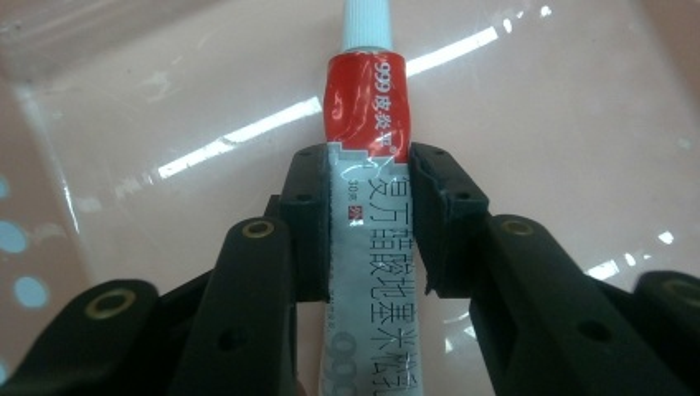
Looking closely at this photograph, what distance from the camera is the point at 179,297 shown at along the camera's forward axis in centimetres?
6.7

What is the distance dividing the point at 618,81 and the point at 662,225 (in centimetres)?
4.8

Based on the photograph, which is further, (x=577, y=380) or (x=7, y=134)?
(x=7, y=134)

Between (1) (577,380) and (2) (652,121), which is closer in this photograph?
(1) (577,380)

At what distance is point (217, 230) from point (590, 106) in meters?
0.124

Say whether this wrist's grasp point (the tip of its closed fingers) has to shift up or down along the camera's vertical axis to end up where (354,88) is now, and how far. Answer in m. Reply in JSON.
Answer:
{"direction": "up", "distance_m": 0.022}

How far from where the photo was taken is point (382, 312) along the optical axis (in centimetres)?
8.8

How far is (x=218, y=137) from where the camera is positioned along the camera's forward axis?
11.3 cm

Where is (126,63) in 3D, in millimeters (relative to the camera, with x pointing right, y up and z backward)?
(-72, 44, -115)

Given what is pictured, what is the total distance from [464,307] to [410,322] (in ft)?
0.096

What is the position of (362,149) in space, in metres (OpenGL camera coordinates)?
(0.003, 0.012, -0.089)

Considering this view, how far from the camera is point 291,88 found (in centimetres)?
11.4

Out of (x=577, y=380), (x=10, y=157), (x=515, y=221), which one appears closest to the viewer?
(x=577, y=380)

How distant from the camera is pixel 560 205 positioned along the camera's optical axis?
11.2 cm

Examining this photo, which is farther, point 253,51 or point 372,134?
point 253,51

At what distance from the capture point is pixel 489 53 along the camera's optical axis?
115 millimetres

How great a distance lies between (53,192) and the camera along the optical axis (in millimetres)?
108

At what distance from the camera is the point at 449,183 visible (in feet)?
0.257

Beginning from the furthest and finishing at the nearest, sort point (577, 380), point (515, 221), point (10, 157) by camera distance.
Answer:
point (10, 157), point (515, 221), point (577, 380)

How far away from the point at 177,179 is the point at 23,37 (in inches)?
2.61

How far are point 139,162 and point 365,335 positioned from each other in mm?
87

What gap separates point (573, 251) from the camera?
110 millimetres

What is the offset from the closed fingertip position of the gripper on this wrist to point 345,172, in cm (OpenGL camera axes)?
(-0.6, 0.2, 1.7)

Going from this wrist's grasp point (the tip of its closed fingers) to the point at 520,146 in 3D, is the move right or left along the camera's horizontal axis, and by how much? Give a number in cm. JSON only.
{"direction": "right", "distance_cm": 4.9}

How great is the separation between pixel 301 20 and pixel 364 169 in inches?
2.36

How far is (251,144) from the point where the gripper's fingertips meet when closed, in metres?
0.038

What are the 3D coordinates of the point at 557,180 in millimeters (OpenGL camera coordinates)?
(65, 6, -112)
